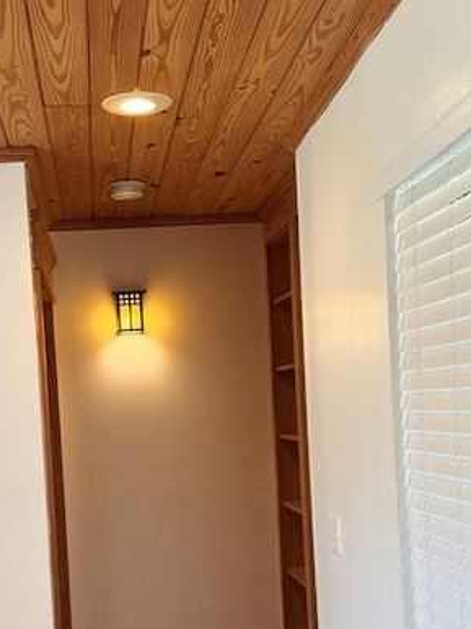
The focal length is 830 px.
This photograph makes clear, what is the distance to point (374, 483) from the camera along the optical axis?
2.07 metres

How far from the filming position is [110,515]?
3664 mm

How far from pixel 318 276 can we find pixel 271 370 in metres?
1.31

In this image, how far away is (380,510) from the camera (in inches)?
79.8

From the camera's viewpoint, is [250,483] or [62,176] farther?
[250,483]

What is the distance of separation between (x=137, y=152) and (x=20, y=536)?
1.32 meters

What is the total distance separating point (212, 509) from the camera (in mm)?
3729

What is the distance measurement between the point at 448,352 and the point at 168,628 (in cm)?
247

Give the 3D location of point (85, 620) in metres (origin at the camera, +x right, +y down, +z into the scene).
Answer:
(-0.67, 1.37, 3.57)

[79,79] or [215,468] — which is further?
[215,468]

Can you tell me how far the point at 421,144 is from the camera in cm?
175

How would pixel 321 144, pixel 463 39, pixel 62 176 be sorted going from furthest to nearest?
1. pixel 62 176
2. pixel 321 144
3. pixel 463 39

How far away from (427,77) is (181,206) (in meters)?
2.01

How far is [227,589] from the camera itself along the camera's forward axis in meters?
3.69

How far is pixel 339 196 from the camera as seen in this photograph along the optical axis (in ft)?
7.70

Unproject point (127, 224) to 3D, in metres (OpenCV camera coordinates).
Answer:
(-0.49, -0.40, 3.84)

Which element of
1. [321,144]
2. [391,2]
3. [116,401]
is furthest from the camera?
[116,401]

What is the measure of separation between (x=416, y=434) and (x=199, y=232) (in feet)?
7.22

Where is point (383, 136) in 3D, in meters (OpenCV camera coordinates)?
(0.33, -0.39, 1.99)

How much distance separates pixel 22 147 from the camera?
265 cm

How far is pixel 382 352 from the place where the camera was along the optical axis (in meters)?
2.01

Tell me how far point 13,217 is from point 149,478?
1.52 m
